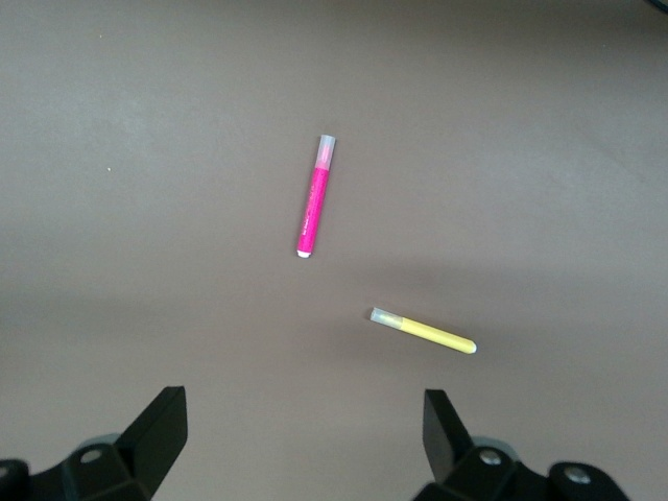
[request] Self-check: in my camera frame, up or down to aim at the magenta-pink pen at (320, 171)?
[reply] up
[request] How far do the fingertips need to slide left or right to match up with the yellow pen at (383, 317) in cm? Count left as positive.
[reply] -6.8
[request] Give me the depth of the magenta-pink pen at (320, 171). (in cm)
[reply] 43.7
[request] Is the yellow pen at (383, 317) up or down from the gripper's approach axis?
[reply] down
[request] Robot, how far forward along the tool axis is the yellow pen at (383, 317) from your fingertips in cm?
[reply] 30.1
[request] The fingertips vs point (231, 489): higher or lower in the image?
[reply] higher
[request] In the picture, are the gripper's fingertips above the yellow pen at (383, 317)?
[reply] no
